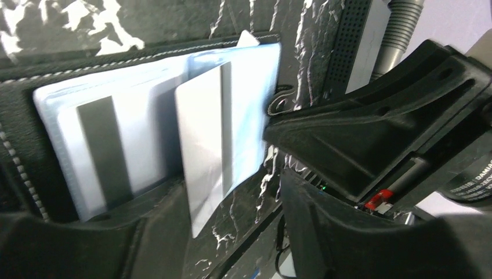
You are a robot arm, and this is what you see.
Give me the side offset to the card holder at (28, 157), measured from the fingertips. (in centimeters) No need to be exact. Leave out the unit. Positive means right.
-7
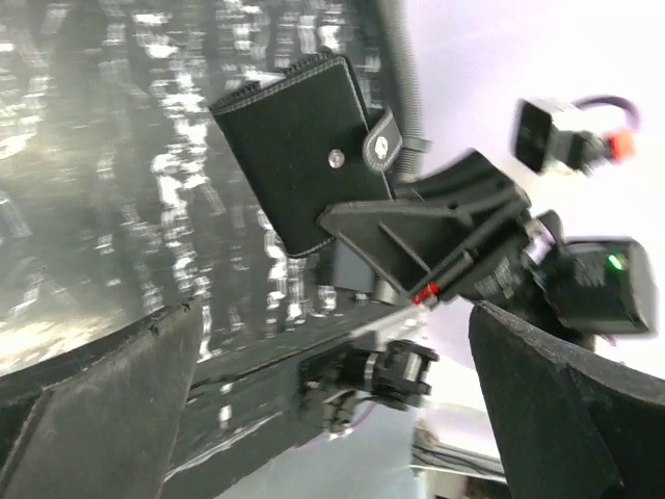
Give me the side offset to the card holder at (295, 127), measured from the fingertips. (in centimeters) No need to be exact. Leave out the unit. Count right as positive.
-2
